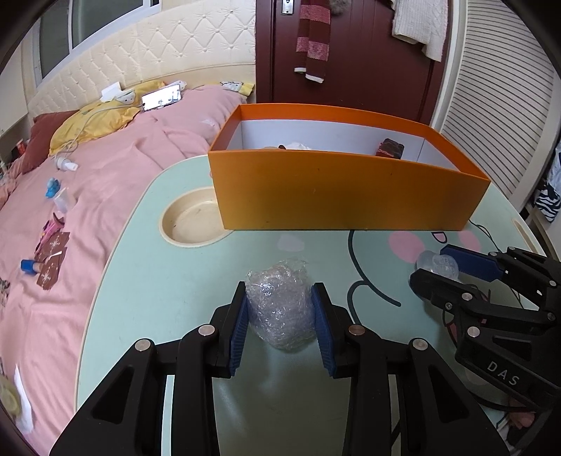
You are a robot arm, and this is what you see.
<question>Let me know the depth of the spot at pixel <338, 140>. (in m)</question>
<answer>That's 0.226 meters.</answer>
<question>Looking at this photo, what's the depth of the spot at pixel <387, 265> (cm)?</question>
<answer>About 14.2 centimeters from the camera.</answer>
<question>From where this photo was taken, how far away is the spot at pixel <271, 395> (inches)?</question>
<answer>I'd say 3.4 inches.</answer>
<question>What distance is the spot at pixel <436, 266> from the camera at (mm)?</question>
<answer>122 millimeters.</answer>
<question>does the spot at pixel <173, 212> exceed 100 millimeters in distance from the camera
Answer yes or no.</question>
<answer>Yes.</answer>
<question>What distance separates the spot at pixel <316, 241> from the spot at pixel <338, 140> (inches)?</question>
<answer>It comes to 5.5 inches.</answer>
